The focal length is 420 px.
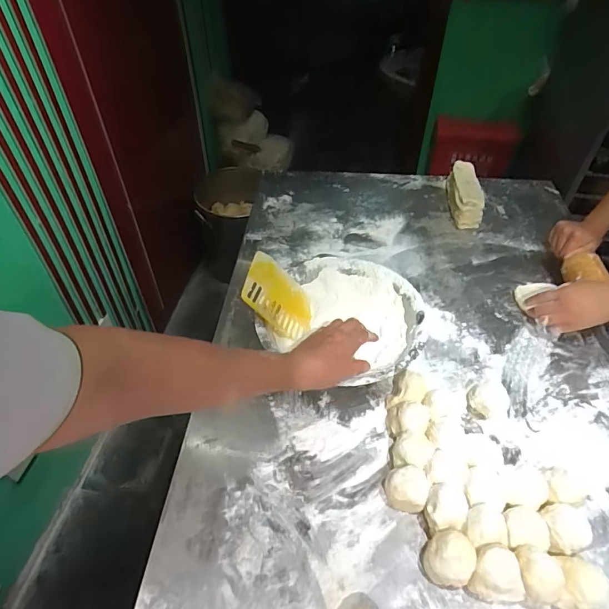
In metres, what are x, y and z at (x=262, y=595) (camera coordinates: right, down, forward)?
(-0.050, 0.348, 0.505)

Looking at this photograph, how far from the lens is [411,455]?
578 mm

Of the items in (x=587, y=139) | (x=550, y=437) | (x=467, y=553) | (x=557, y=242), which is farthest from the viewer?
(x=587, y=139)

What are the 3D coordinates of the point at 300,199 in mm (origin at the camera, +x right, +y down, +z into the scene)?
(-11, -279, 1117)

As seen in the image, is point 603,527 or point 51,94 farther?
point 51,94

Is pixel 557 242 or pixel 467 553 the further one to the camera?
pixel 557 242

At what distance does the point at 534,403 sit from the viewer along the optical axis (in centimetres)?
68.7

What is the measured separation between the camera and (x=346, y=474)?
60.7 centimetres

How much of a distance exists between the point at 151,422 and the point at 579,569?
55.23 inches

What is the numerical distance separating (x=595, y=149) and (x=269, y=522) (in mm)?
1494

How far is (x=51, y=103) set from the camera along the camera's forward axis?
111.3 cm

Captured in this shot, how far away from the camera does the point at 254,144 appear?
2079 millimetres

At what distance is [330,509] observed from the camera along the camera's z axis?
574 mm

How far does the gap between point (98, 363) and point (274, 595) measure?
0.36 meters

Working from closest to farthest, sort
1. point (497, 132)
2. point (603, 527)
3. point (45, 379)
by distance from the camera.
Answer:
point (45, 379)
point (603, 527)
point (497, 132)

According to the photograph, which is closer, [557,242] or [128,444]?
[557,242]

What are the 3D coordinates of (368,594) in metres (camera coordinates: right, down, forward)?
(0.076, 0.348, 0.506)

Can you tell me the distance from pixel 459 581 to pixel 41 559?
1259 mm

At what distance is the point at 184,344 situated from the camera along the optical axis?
16.82 inches

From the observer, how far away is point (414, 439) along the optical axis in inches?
23.21

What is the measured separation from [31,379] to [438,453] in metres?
0.49

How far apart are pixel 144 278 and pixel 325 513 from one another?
4.093ft

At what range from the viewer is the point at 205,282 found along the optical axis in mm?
1981
